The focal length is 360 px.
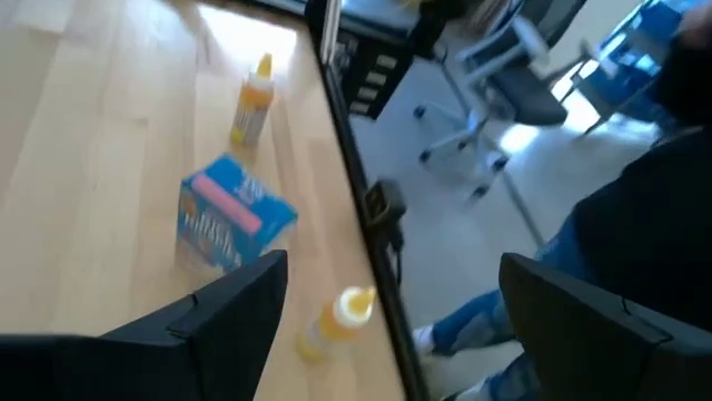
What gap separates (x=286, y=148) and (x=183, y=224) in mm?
214

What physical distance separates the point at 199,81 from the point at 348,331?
14.88 inches

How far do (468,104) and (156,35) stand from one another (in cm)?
251.0

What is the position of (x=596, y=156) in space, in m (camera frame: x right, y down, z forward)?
(2.177, -0.437, 3.272)

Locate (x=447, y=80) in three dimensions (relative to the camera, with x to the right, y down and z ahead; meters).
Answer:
(0.683, -0.951, 2.771)

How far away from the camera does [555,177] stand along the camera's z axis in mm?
2641

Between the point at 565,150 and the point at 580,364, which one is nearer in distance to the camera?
the point at 580,364

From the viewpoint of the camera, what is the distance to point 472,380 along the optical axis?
4.449 feet

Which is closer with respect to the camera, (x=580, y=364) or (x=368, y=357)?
(x=580, y=364)

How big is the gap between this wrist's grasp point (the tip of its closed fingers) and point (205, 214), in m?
0.183

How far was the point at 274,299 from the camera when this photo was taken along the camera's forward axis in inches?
3.74

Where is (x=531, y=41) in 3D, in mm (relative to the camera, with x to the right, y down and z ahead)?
(709, -669, 1473)

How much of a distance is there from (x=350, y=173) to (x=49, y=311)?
33.9cm

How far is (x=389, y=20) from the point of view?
776mm

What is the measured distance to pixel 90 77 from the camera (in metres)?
0.397

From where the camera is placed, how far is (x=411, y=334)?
38.3 cm

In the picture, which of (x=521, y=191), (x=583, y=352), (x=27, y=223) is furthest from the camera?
(x=521, y=191)

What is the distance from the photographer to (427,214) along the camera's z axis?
1.782 meters

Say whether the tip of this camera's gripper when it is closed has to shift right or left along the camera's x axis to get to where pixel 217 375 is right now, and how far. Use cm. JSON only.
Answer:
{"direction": "left", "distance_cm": 3.7}

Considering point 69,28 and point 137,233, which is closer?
point 137,233

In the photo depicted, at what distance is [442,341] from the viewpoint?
4.013ft

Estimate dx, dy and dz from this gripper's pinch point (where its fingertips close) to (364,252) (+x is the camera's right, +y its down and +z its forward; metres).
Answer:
(-0.004, 0.038, 0.317)

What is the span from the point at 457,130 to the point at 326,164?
201.7 cm

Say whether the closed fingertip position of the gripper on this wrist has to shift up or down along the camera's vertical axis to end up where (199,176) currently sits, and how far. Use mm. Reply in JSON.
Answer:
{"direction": "up", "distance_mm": 38}

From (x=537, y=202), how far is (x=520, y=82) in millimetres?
874

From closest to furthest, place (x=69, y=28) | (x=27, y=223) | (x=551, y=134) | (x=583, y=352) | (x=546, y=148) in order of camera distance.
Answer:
(x=583, y=352) < (x=27, y=223) < (x=69, y=28) < (x=546, y=148) < (x=551, y=134)

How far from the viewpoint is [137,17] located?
1.590 feet
